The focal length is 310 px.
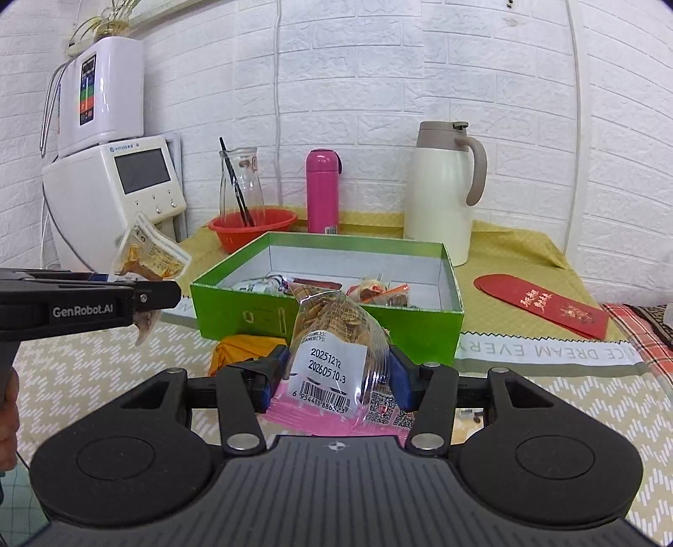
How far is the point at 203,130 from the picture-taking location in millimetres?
694

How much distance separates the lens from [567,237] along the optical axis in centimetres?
56.8

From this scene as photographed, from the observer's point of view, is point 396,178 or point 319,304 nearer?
point 319,304

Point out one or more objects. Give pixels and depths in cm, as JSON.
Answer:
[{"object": "patterned tablecloth", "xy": [589, 404], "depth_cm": 21.4}]

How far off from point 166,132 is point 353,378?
886 mm

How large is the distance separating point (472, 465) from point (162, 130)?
0.959m

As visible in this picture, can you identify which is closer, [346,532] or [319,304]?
[346,532]

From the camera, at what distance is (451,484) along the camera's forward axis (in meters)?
0.043

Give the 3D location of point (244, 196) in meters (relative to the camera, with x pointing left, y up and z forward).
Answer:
(0.189, 0.156, 0.599)

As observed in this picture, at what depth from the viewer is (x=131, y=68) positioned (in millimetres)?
534

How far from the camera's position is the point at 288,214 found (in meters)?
0.673

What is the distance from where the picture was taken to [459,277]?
0.506 meters

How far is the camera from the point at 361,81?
1.863ft

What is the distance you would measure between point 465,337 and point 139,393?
340 mm

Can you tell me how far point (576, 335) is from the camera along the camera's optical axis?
32.1 centimetres

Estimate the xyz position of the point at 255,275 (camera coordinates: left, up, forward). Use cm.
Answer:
(12.7, -0.1, 47.4)

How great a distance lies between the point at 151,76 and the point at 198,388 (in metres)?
0.980

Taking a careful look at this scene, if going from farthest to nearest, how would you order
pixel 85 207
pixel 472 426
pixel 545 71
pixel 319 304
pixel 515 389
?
pixel 85 207, pixel 545 71, pixel 472 426, pixel 319 304, pixel 515 389
